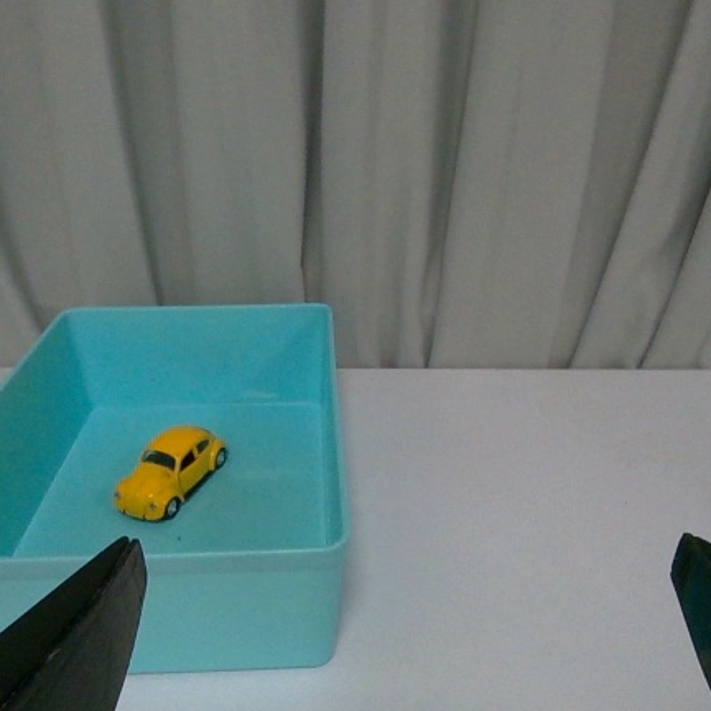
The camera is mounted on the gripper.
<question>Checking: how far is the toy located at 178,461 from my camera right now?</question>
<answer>0.473 m</answer>
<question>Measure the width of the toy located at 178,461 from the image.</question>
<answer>0.047 m</answer>
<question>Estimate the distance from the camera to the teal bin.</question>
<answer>0.447 m</answer>
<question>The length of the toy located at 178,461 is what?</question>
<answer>0.084 m</answer>
